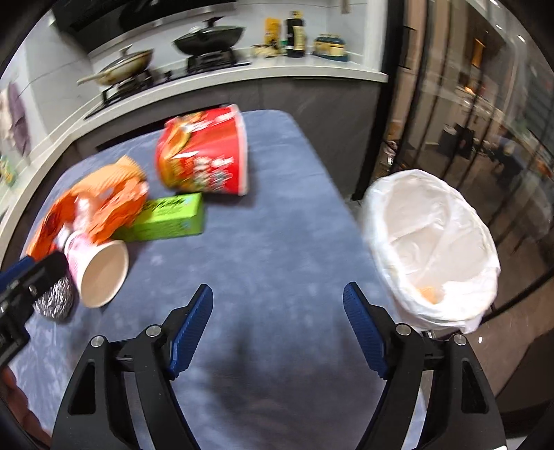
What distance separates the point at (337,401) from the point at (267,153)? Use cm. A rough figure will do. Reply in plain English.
The straight-line distance between the point at (337,401) and the point at (267,153) is 34 centimeters.
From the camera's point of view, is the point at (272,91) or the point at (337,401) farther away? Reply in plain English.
Between the point at (337,401) and the point at (272,91), the one lying at greater depth is the point at (272,91).
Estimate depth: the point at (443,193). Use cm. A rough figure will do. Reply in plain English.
Judging by eye, the point at (443,193) is 29 centimeters from the camera.
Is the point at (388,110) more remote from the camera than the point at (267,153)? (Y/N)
Y
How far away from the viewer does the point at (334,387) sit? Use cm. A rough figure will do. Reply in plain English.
Judging by eye, the point at (334,387) is 14 centimeters from the camera.
